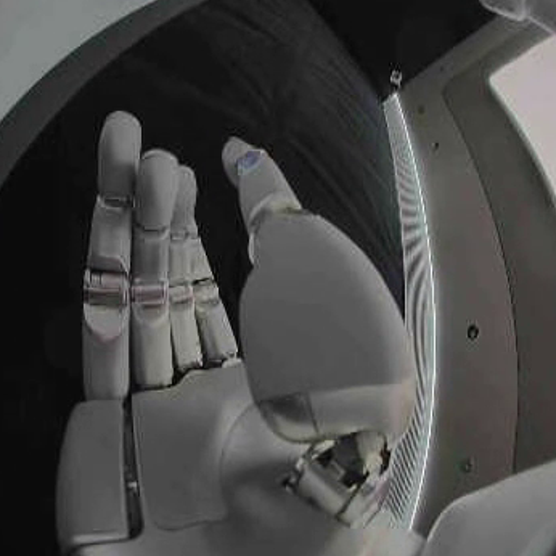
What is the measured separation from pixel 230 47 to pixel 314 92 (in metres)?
0.604

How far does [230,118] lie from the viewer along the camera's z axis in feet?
2.282

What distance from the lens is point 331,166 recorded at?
1111mm

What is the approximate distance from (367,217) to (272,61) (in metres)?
0.928

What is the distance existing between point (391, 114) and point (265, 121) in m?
2.219

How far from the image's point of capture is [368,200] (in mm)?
1358

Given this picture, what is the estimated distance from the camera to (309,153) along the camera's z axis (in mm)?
993

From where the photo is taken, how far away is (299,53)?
112.4 centimetres

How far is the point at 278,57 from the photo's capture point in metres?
0.966

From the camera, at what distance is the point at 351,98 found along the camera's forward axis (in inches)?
59.68

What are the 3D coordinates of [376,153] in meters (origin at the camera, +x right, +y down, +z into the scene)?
(0.887, -0.823, 1.654)

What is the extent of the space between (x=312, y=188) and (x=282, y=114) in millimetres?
320

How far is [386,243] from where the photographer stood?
1.428m

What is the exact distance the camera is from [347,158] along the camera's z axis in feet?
4.144

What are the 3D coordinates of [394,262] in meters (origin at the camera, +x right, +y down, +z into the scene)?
(0.849, -0.066, 1.470)

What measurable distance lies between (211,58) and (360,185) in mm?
1067

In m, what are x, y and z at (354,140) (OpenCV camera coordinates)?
(0.576, -0.764, 1.382)
